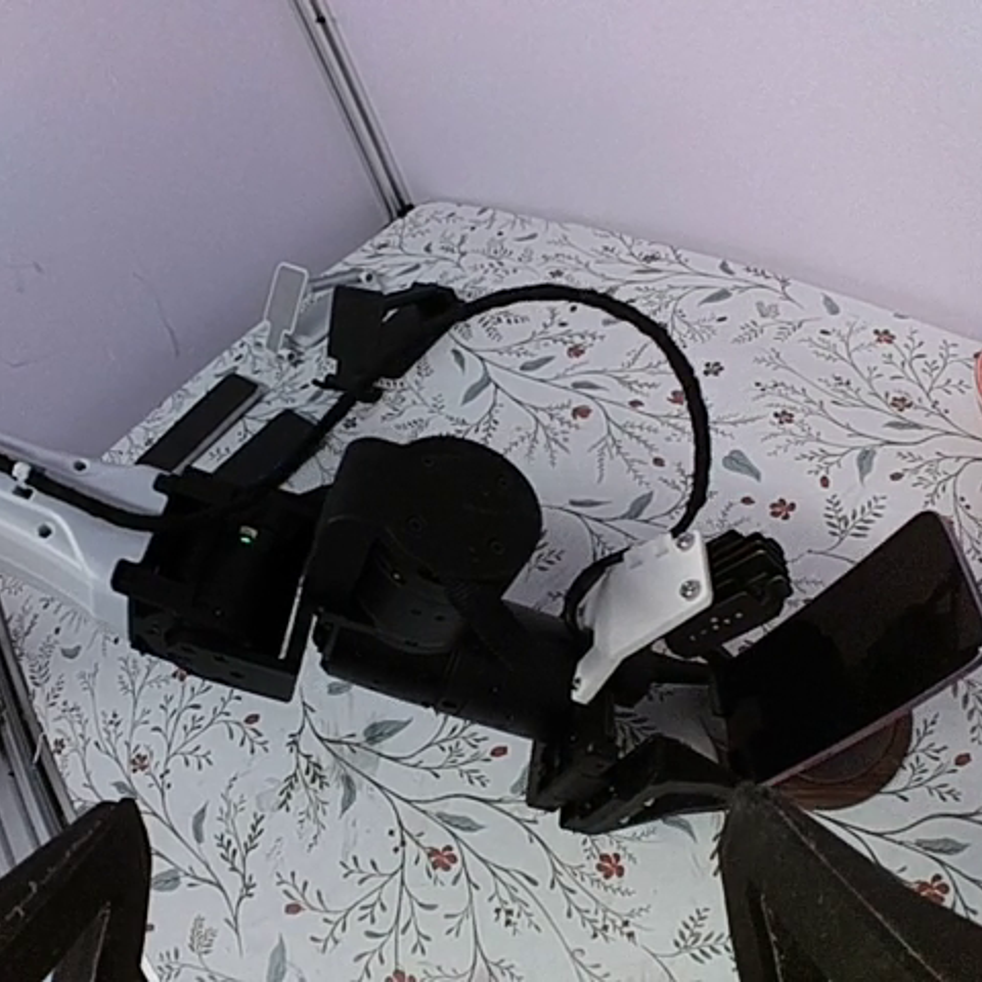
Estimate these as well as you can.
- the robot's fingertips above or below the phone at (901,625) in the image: below
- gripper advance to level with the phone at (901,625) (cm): 11.6
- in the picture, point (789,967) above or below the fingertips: below
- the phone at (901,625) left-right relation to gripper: right
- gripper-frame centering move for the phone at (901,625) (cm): right: 18.4, down: 5.6
